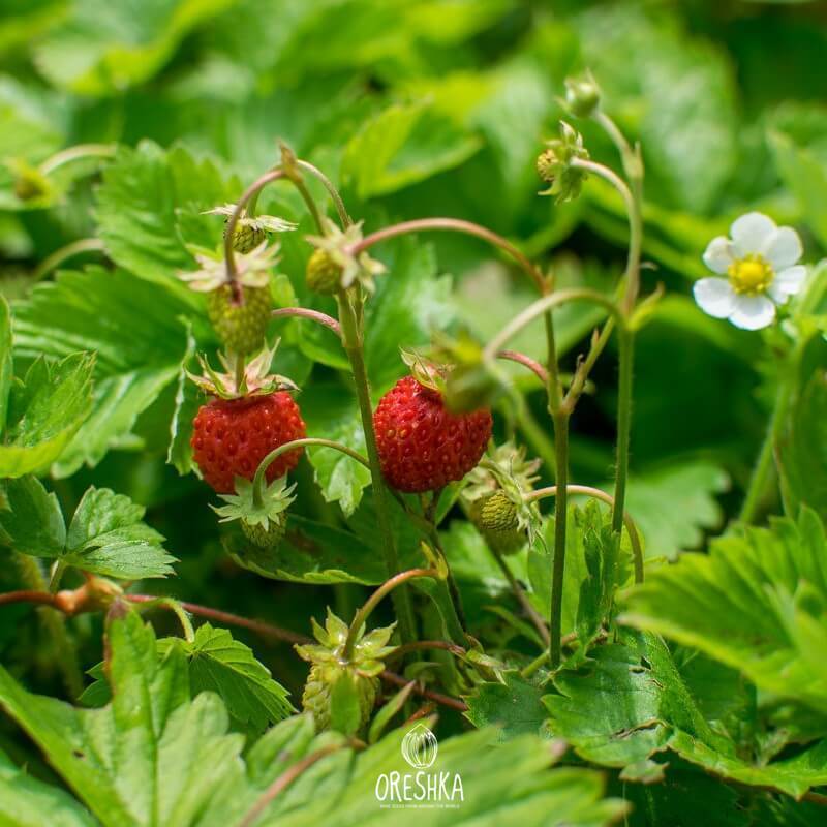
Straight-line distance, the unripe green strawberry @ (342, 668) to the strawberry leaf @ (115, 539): 3 cm.
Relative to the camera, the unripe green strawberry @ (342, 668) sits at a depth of 18 cm.
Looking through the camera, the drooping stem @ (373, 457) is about 18 cm away.
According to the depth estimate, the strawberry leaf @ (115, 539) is 19 cm from the camera.
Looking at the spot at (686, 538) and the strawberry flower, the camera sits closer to the strawberry flower.
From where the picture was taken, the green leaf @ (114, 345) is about 23 cm away.
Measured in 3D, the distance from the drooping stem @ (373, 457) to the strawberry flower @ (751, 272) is 6 cm.
